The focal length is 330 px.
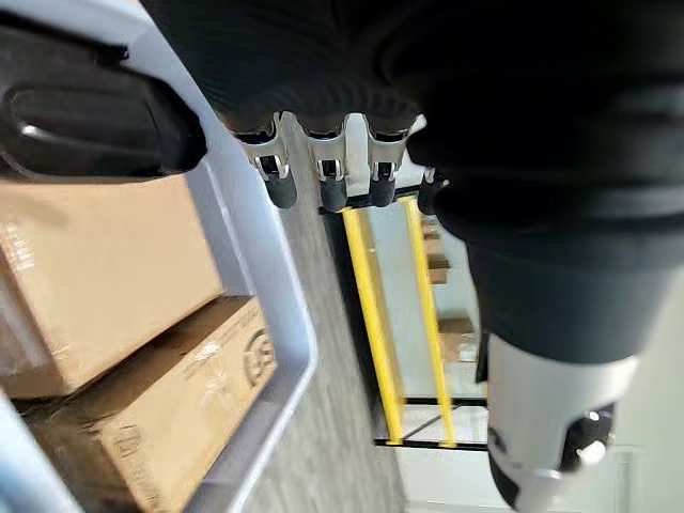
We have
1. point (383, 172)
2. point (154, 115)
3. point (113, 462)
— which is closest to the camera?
point (383, 172)

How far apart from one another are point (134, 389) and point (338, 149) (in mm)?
296

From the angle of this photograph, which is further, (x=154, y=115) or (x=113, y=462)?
(x=154, y=115)

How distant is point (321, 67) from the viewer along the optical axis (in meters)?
0.07

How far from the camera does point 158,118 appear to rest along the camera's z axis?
366mm

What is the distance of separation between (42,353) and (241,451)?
221mm

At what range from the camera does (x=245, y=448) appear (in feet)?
1.28

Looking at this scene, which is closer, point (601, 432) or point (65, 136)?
point (601, 432)

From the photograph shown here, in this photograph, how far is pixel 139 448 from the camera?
0.29 m

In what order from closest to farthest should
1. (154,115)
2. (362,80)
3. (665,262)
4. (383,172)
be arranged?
(665,262)
(362,80)
(383,172)
(154,115)

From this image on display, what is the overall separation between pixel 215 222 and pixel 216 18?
0.44 m

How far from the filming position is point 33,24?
25.3 cm

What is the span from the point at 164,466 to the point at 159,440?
25mm

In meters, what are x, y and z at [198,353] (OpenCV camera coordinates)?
(-0.165, 0.084, 0.367)

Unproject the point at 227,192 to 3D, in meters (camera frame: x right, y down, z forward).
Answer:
(-0.171, -0.116, 0.469)

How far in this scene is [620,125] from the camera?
0.04 metres

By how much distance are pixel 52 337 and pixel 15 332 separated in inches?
1.02

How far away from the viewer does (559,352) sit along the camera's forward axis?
0.06m

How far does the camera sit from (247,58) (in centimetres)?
7.2

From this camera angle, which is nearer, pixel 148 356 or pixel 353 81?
pixel 353 81

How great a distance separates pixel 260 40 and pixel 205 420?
390 mm

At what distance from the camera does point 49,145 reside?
0.26 m

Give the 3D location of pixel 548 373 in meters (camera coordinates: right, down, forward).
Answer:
(0.038, 0.018, 0.064)
